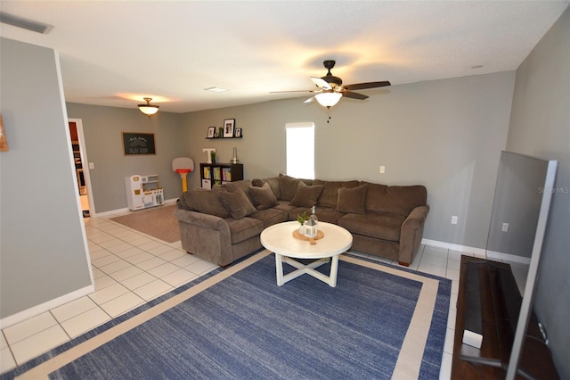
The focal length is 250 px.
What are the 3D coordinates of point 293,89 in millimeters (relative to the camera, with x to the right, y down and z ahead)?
(141, -1674, 4133)

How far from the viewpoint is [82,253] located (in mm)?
2656

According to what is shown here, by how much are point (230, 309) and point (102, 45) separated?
9.11 feet

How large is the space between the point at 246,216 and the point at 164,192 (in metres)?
4.26

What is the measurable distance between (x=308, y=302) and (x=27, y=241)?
2.73m

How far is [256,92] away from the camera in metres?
4.34

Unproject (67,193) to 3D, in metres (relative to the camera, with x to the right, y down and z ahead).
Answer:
(-2.21, 0.03, 2.51)

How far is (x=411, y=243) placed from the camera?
311 cm

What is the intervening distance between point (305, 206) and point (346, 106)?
6.17 ft

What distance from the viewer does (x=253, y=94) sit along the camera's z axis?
177 inches

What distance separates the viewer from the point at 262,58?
265cm

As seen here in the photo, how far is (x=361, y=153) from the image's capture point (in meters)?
4.30

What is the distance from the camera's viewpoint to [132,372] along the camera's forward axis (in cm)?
176

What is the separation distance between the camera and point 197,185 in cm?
727

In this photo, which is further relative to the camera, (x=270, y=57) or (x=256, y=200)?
(x=256, y=200)

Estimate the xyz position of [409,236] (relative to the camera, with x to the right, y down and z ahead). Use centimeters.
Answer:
(156, 59, 311)

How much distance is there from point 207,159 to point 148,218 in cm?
214

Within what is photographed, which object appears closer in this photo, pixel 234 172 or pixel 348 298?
pixel 348 298

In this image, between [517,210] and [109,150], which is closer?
[517,210]

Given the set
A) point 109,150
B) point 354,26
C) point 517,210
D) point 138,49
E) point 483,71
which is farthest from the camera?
point 109,150

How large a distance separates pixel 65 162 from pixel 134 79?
5.36 feet

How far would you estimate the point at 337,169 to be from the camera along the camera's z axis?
4.57 meters

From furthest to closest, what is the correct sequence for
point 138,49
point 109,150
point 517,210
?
point 109,150
point 138,49
point 517,210
